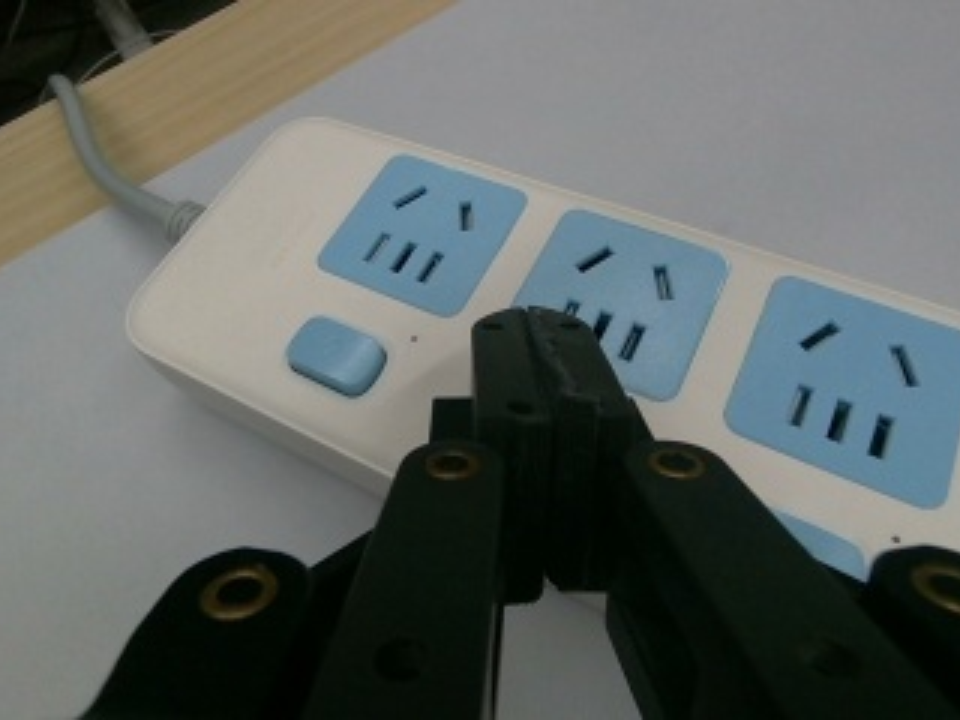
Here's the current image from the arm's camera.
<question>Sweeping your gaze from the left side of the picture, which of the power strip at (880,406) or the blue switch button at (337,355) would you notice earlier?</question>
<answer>The blue switch button.</answer>
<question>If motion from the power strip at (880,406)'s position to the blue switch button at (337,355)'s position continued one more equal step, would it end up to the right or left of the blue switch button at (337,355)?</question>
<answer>Left.</answer>
